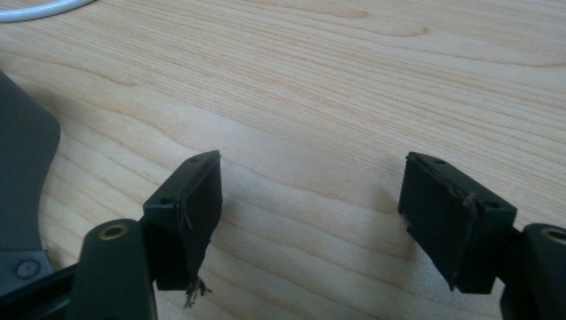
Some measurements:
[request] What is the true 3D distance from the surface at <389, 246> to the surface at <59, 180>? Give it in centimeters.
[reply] 12.7 centimeters
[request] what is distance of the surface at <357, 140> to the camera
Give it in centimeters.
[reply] 12.2 centimeters
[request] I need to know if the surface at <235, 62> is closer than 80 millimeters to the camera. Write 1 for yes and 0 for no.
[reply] 0
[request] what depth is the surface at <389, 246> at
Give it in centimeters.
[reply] 10.1 centimeters
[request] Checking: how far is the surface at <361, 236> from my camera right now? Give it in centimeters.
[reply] 10.3 centimeters
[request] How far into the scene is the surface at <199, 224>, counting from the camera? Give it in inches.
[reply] 2.9 inches
